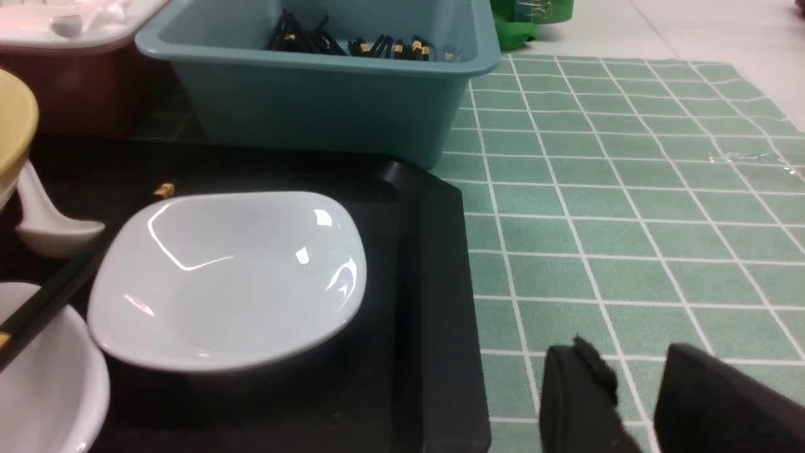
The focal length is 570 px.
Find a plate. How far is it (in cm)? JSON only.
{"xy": [232, 277], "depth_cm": 30.6}
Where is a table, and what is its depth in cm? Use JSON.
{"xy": [629, 240], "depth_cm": 37.6}
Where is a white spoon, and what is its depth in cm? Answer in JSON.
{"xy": [51, 220], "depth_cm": 31.0}
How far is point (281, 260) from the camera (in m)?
0.32
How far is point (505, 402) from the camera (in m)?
0.27
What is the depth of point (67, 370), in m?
0.24
